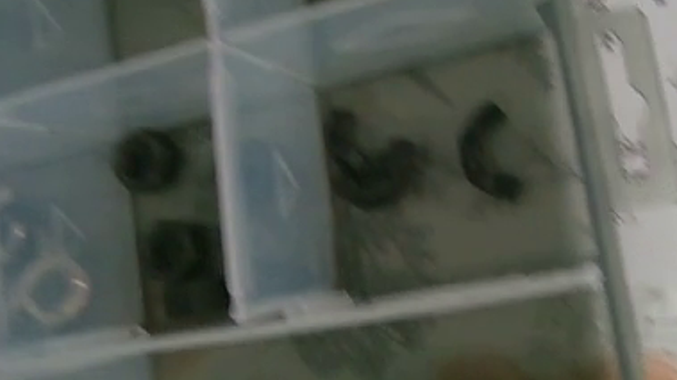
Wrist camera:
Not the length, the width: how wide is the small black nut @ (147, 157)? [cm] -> About 2.1 cm.
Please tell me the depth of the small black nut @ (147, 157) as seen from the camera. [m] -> Its depth is about 0.217 m.
